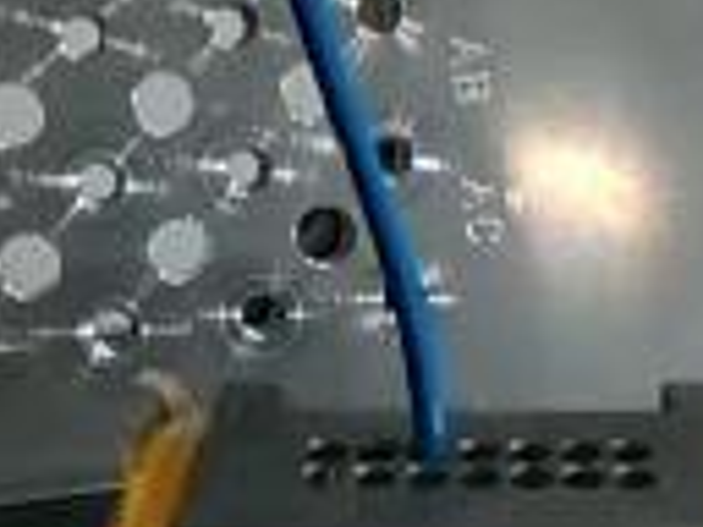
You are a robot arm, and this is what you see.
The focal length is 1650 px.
[INFO] the point at <568, 227> depth from viewpoint: 23 cm
[INFO] measured depth of the point at <678, 359>: 24 cm
[INFO] the point at <123, 244> camera depth: 22 cm
[INFO] range to the point at <35, 19>: 22 cm
[INFO] d(the point at <123, 244>, the point at <35, 19>): 3 cm
[INFO] real distance the point at <568, 227> to the point at <480, 57>: 3 cm
